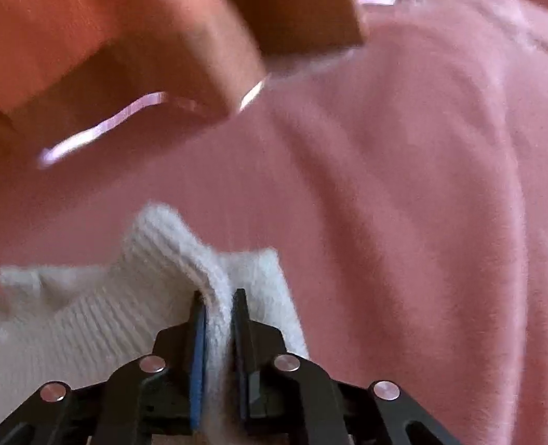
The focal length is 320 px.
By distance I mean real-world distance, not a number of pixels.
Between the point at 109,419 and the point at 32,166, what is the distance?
0.346m

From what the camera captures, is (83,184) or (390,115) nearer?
(390,115)

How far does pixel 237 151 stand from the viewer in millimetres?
208

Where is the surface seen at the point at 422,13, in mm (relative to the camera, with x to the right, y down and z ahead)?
(151, -193, 231)

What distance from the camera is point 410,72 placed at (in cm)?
19.6

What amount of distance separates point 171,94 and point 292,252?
0.546ft

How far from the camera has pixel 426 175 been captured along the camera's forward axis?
15.7 cm

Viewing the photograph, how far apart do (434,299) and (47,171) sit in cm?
34.6

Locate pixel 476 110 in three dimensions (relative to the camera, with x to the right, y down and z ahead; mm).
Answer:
(140, -72, 174)

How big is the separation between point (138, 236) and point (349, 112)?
0.485 feet

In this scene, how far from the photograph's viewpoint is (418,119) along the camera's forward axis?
6.92 inches

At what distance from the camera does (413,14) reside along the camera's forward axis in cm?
23.2

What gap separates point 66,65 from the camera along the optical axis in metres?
0.210

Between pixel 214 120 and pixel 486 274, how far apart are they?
8.17 inches

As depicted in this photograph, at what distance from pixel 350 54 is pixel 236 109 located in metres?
0.104

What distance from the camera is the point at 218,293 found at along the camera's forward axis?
4.57 inches

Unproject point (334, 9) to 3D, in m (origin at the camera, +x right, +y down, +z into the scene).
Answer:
(0.053, -0.161, 0.201)

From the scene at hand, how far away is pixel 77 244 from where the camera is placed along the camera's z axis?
19.8 cm

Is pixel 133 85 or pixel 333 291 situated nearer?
pixel 333 291

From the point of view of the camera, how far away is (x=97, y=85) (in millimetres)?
240

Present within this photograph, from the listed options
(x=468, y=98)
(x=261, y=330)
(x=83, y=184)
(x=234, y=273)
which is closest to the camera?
(x=261, y=330)

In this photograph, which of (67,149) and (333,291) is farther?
(67,149)

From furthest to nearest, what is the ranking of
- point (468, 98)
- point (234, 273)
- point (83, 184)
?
point (83, 184) → point (468, 98) → point (234, 273)
